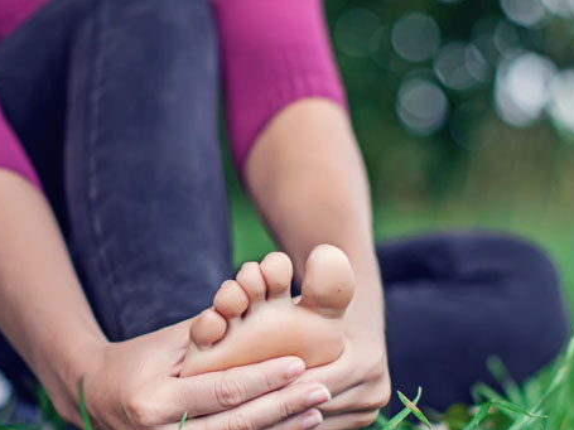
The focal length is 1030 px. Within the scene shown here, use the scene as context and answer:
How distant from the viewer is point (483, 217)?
159 inches

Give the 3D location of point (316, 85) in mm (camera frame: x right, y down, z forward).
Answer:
(31, -143, 1146)

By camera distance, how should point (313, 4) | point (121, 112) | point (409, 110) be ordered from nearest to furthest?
point (121, 112)
point (313, 4)
point (409, 110)

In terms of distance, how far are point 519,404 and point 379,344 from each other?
0.30 m

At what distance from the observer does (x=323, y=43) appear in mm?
1206

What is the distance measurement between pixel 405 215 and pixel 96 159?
329 centimetres

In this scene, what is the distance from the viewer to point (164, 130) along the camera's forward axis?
1.02 metres

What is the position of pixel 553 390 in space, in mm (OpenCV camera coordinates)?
(281, 188, 1178)

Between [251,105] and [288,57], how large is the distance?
0.07 meters

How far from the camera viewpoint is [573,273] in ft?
8.41

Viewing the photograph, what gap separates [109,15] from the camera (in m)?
1.10

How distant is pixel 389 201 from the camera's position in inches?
178

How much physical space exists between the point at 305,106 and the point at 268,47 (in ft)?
0.29

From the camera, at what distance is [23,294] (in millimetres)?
932

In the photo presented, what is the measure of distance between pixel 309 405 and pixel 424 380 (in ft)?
1.21

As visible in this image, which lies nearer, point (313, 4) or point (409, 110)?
point (313, 4)

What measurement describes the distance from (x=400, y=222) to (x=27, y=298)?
115 inches

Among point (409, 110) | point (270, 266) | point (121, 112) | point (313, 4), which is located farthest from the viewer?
point (409, 110)

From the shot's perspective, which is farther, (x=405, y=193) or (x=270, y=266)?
(x=405, y=193)

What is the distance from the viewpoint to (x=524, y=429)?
3.35 feet

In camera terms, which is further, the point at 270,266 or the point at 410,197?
the point at 410,197

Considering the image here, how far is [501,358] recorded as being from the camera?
1.28m

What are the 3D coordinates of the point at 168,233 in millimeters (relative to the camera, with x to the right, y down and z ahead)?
(-112, 18, 970)
